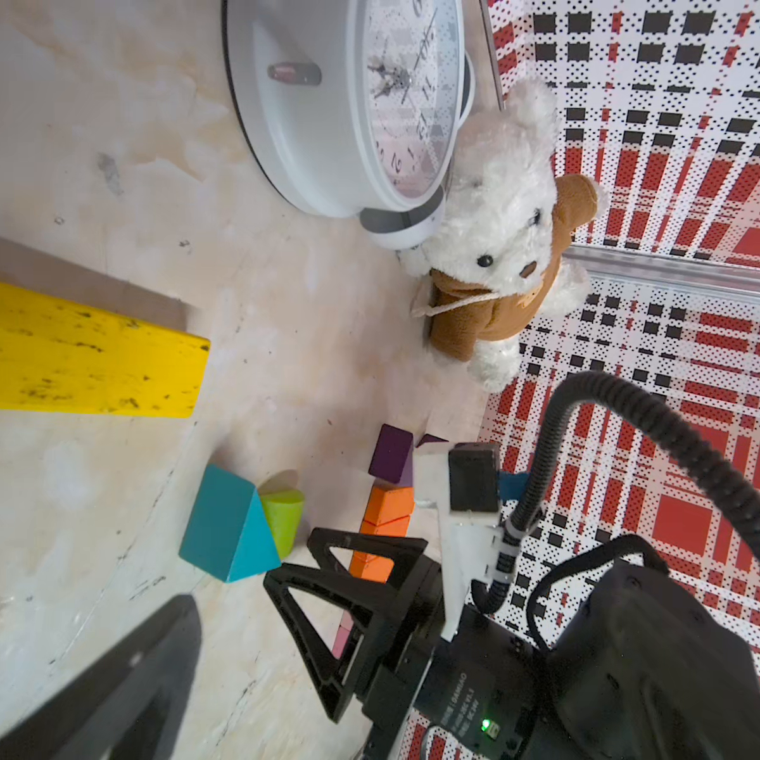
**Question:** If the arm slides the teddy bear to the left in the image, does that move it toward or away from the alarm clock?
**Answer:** toward

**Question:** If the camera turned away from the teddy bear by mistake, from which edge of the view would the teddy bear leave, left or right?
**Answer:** right

